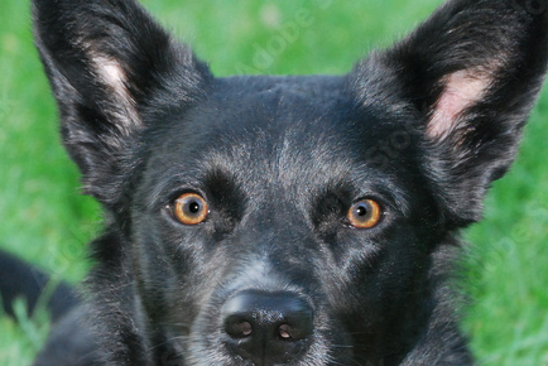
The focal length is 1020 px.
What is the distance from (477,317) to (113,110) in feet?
5.72

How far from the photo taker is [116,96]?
2.78m

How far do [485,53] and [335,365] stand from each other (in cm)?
87

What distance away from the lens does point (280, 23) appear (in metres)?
6.18

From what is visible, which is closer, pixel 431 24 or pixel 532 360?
pixel 431 24

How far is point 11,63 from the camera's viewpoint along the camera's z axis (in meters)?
5.80

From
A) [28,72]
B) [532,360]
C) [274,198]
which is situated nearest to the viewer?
[274,198]

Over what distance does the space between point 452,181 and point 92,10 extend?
3.36 ft

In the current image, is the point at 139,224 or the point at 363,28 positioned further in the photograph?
the point at 363,28

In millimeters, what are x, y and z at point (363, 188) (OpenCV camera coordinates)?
(209, 14, 2417)

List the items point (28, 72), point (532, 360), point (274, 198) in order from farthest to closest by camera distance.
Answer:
1. point (28, 72)
2. point (532, 360)
3. point (274, 198)

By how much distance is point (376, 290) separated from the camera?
7.88 ft

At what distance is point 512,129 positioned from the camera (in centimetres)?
258

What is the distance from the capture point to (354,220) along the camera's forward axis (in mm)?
2416

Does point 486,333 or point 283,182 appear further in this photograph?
point 486,333

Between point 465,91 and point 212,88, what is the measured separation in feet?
2.15

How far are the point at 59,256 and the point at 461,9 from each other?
2.51m

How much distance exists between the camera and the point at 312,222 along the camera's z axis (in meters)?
2.38

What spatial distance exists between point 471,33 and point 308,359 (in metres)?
0.90

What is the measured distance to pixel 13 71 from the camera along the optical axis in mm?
5727

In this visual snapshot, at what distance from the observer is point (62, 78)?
2.59 m

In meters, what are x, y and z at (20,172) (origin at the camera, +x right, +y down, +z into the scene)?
(-1.24, -0.05, 4.93)

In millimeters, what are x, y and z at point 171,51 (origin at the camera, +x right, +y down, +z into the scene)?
(-277, -354, 2740)
